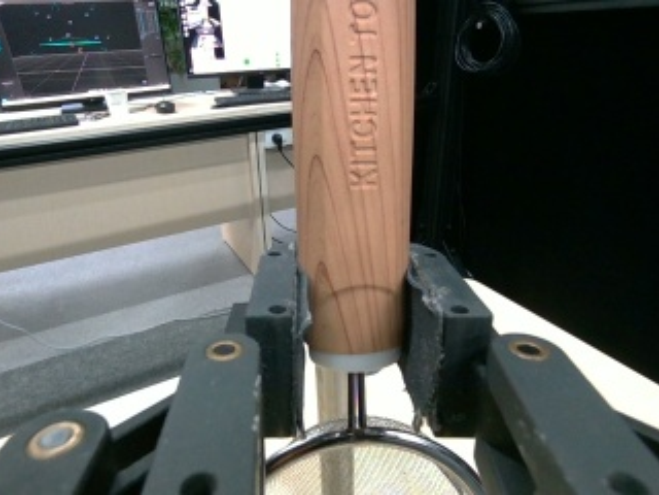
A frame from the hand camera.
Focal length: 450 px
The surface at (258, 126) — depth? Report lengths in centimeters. roughly 123.6 centimeters
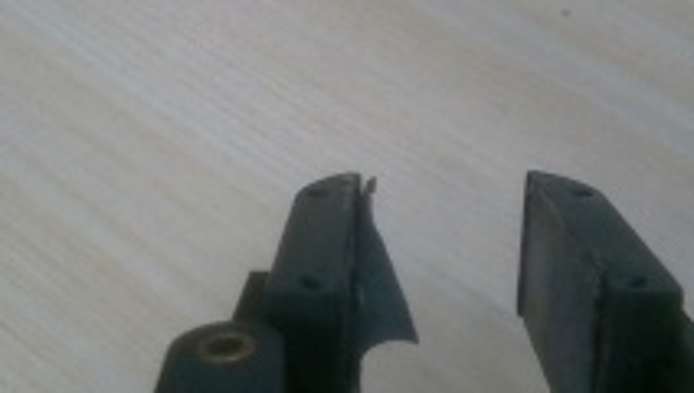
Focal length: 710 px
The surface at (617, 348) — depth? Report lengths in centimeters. roughly 7.3 centimeters
